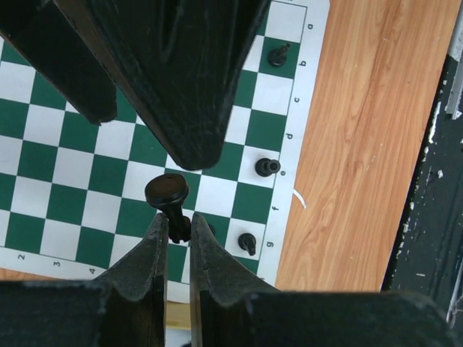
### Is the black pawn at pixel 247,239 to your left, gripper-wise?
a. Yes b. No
b

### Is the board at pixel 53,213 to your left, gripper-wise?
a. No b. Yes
b

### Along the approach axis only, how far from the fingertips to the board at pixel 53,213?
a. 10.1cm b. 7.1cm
a

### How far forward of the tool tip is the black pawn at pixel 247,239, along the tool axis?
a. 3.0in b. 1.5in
a

